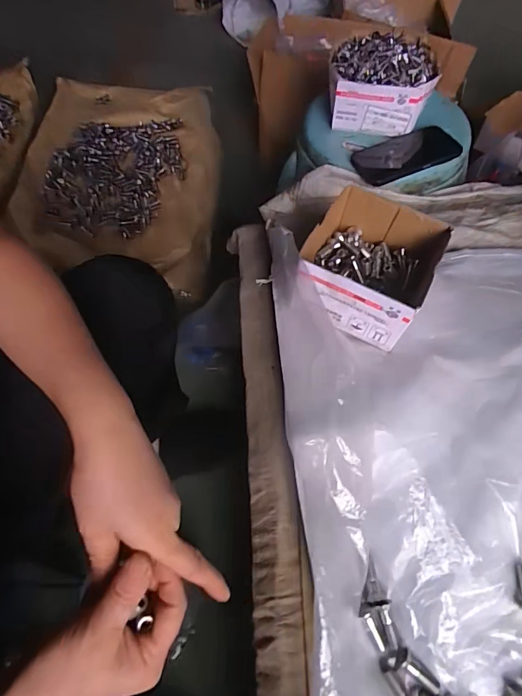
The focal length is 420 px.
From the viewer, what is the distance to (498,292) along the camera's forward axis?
49.6 centimetres

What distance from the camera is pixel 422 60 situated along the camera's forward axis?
2.178ft

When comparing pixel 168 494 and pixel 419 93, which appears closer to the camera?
pixel 168 494

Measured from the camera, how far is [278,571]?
40.6 centimetres

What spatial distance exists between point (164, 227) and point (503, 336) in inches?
32.15

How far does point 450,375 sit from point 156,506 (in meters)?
0.324

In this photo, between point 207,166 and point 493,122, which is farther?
point 207,166

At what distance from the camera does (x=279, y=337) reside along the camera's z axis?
498mm

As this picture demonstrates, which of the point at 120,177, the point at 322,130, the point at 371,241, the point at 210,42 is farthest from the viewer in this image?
the point at 210,42

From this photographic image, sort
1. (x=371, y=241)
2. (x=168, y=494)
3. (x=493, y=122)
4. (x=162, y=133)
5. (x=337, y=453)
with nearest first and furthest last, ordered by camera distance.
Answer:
(x=168, y=494)
(x=337, y=453)
(x=371, y=241)
(x=493, y=122)
(x=162, y=133)

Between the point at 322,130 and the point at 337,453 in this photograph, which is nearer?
the point at 337,453

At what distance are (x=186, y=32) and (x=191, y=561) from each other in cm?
203.8

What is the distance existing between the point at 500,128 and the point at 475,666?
3.202 ft

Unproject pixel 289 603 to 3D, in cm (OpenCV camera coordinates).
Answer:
(2.6, 23.4, 39.3)

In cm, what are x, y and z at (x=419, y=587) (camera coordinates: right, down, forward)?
(13.4, 20.2, 36.2)

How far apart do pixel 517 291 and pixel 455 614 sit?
1.149 feet

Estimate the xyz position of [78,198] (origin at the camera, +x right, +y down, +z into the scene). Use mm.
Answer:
(-468, -383, 1083)

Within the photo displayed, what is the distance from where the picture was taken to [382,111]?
0.660 meters

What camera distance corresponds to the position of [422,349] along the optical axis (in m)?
0.459

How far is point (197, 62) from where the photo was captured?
5.837 feet

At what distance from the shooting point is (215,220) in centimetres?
104.5

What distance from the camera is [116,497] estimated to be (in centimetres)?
27.2

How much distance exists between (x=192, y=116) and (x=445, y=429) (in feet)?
4.126
